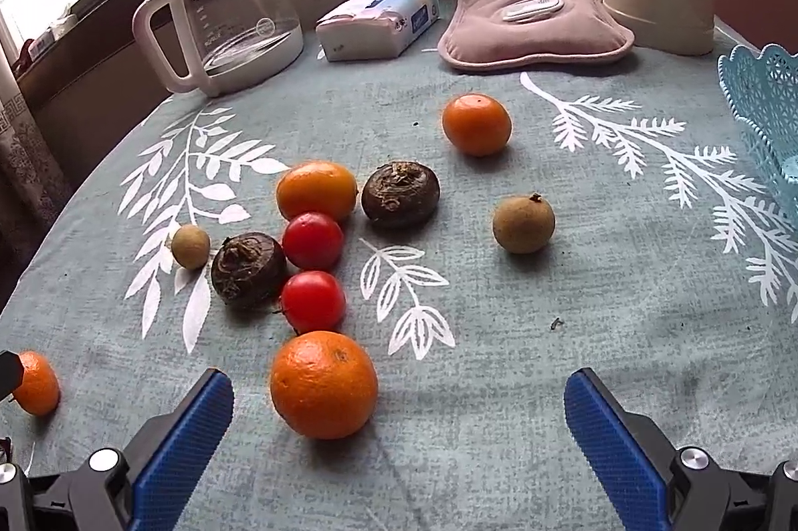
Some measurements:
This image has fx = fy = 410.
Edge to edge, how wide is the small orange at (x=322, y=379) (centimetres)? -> 3.7 centimetres
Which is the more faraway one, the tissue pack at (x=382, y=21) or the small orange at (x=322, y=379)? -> the tissue pack
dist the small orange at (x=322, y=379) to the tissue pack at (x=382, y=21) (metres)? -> 0.351 metres
